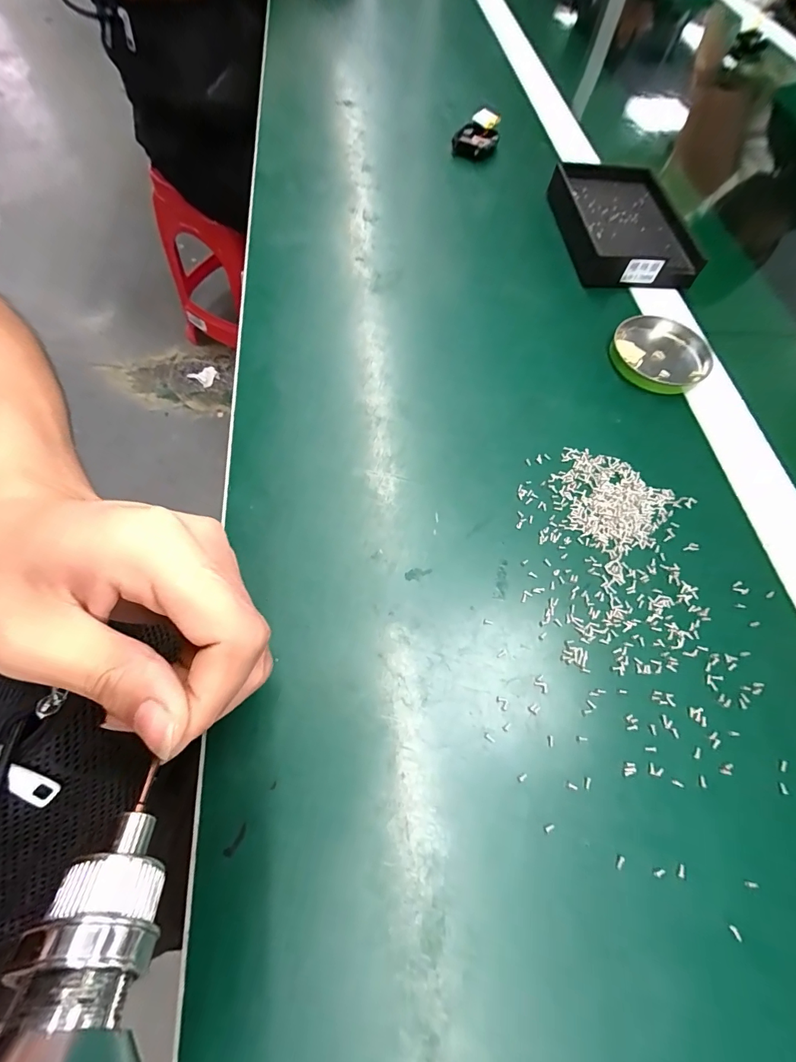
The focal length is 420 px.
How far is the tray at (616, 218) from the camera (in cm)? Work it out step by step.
Edges: (555, 167), (691, 284)
Actual size ≈ 15.2 cm
Apparent size = √((691 - 555)² + (284 - 167)²) = 179 px
Distance = focal length × actual size / apparent size = 420 × 15.2 / 179 = 35.7 cm
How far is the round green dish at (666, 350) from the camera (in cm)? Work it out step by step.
Edges: (608, 355), (712, 355)
Actual size ≈ 7.3 cm
Apparent size = 712 - 608 = 104 px
Distance = focal length × actual size / apparent size = 420 × 7.3 / 104 = 29.5 cm
